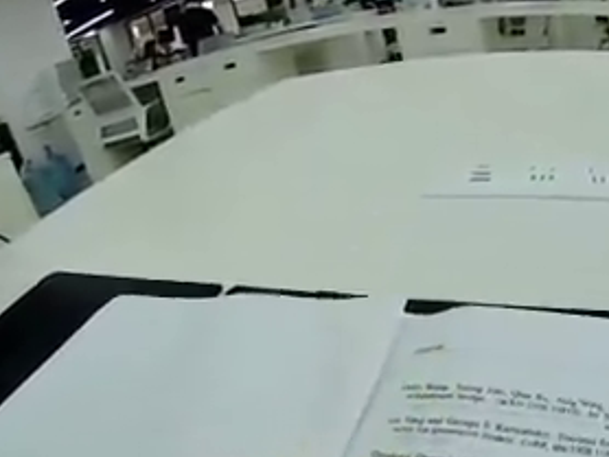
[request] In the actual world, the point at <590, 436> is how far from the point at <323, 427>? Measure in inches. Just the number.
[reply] 3.2
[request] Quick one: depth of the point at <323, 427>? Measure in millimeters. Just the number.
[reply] 133
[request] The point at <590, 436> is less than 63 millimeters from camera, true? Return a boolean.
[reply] False
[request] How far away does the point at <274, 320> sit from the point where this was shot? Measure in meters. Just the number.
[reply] 0.199
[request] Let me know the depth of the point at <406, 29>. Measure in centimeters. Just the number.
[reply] 201.5
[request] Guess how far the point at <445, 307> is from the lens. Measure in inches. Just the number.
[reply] 7.1
